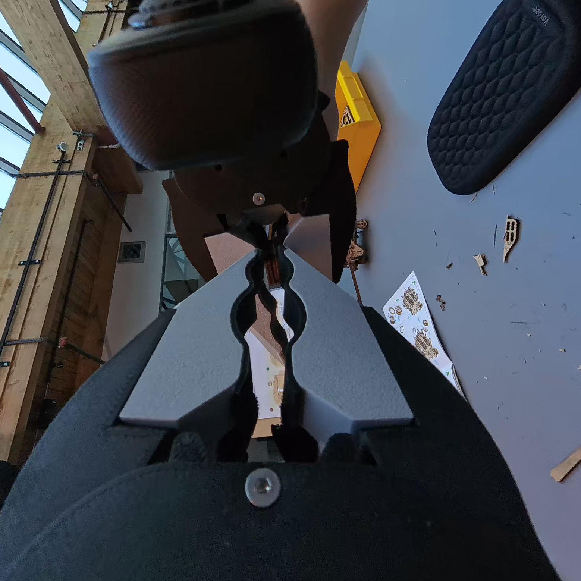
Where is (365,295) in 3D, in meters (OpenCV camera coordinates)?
(0.171, 0.011, 0.707)

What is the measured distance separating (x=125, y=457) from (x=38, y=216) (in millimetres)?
4809

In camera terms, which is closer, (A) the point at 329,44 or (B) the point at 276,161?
(B) the point at 276,161

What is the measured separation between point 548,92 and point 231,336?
329 millimetres

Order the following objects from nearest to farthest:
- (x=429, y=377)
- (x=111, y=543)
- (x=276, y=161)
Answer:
(x=111, y=543), (x=429, y=377), (x=276, y=161)

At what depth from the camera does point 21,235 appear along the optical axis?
11.266ft

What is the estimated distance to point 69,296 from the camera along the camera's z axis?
3.942 m

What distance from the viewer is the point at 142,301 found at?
4.572m

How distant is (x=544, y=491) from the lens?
1.044ft

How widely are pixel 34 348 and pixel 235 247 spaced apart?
12.451 ft

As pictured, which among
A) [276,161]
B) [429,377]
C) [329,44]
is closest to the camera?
[429,377]

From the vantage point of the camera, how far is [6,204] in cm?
360.7

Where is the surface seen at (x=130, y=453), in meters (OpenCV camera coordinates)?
(-0.031, 0.032, 0.058)

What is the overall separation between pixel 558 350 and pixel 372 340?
0.300 metres

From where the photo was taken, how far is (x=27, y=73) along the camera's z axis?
4495 mm

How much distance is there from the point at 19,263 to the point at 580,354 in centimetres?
450.2

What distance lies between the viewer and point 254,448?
375.5 cm

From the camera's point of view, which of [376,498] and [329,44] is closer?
[376,498]

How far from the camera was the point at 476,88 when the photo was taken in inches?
12.52

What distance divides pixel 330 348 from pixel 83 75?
5248 mm

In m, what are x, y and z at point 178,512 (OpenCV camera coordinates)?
(-0.018, 0.035, 0.048)

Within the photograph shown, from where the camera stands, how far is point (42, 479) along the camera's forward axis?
54 millimetres

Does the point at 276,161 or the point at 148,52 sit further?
the point at 276,161
